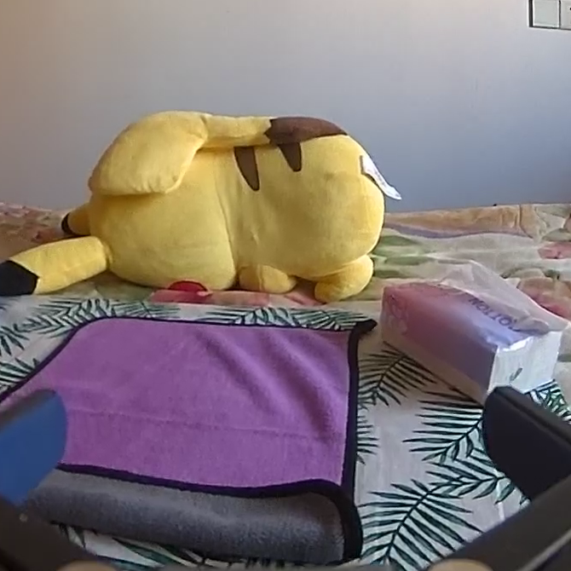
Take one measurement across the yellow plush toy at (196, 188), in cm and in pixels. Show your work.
Actual size ≈ 21.6 cm
Edges: (195, 281), (198, 112)
Size in pixels = √((198 − 195)² + (281 − 112)²) = 169 px
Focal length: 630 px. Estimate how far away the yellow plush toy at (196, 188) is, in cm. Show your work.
Distance from the camera = focal length × actual size ÷ size in pixels = 630 × 21.6 ÷ 169 = 80.5 cm
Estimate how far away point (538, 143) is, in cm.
167.2
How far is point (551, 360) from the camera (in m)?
0.503
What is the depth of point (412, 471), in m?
0.406
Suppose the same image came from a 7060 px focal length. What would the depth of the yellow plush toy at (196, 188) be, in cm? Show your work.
Distance from the camera = focal length × actual size ÷ size in pixels = 7060 × 21.6 ÷ 169 = 902.3 cm
